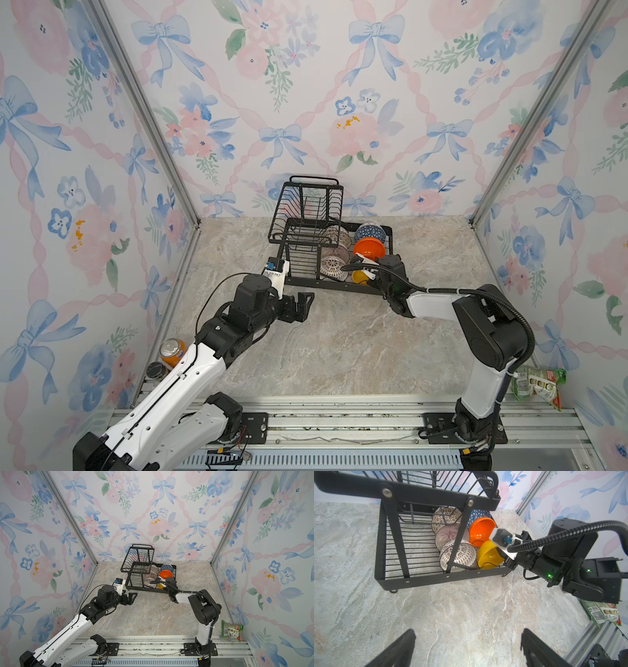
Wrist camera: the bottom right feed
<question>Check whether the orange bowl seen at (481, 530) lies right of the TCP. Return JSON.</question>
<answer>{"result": true}</answer>
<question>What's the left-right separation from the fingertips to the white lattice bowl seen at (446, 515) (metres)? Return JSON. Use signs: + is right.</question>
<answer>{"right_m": -0.063}</answer>
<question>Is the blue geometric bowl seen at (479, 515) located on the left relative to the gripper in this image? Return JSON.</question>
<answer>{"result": false}</answer>
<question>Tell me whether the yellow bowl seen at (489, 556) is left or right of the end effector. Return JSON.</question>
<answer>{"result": "right"}</answer>
